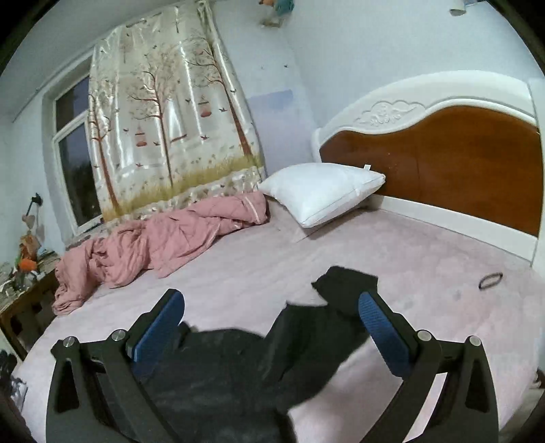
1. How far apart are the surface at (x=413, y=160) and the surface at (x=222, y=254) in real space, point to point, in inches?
Best guess: 34.8 inches.
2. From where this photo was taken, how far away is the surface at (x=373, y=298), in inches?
The camera is 3.7 inches from the surface at (x=373, y=298).
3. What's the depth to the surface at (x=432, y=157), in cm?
That's 51.5 centimetres.
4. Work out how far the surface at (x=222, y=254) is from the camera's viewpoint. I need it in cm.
Maybe 94.1 centimetres.
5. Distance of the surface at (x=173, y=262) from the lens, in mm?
Estimated at 958 millimetres.
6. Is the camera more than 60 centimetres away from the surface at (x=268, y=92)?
Yes
